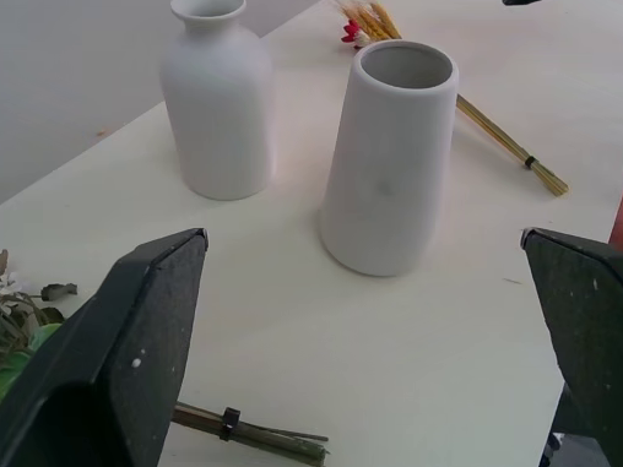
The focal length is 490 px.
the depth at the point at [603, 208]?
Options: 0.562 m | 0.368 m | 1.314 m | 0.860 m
0.368 m
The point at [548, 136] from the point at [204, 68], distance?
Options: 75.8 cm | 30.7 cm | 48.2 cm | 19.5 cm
30.7 cm
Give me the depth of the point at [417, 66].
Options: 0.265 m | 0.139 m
0.265 m
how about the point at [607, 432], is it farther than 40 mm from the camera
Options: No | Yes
Yes
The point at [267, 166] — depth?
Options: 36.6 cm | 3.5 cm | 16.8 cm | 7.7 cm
36.6 cm
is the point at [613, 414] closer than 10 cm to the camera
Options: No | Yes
Yes
